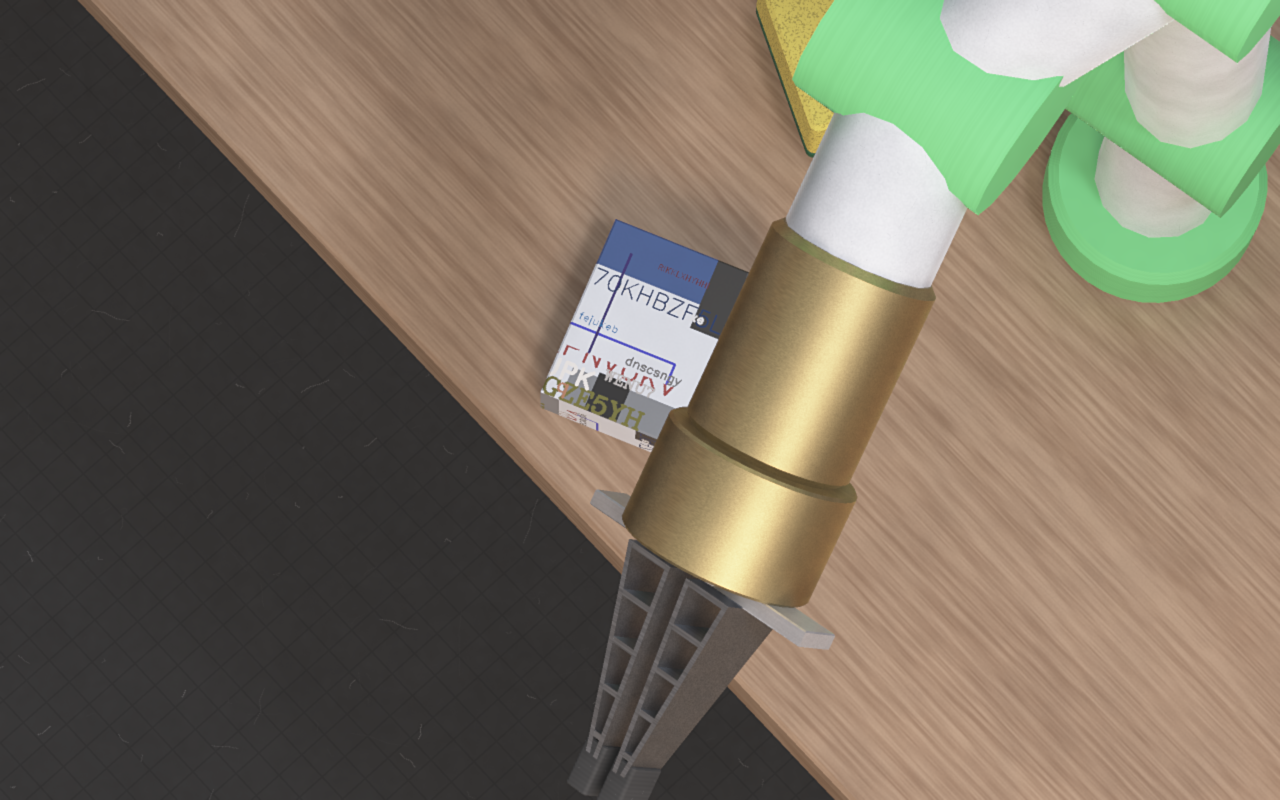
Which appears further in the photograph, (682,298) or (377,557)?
(377,557)

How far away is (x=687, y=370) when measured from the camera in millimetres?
2037

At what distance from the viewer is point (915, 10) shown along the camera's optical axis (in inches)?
63.53

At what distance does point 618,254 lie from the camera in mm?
2049

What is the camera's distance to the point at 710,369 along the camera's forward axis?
1661 mm

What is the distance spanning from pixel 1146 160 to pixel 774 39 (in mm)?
208

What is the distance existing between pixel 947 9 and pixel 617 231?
45.7 cm

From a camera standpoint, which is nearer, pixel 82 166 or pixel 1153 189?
pixel 1153 189

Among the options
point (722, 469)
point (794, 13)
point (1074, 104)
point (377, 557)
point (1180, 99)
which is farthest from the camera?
point (377, 557)

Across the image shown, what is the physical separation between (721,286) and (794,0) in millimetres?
125

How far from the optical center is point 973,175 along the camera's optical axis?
161.8 centimetres

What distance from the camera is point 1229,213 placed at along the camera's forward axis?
6.723 ft

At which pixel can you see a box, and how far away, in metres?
(640, 335), 2.040 metres

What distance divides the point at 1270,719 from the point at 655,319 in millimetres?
302

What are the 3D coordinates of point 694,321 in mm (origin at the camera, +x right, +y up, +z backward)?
(23, 32, -2042)

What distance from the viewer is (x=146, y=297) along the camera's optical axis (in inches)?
120.09

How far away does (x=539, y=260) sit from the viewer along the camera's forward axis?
2.076 metres

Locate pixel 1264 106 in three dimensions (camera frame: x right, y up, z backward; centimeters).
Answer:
(24.1, 11.3, -190.5)
